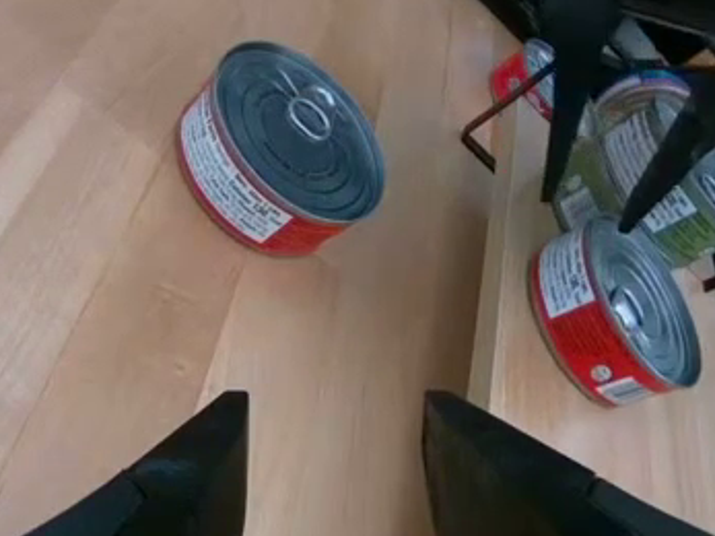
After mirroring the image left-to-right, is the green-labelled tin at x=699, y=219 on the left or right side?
left
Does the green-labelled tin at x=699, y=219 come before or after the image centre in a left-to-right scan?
after
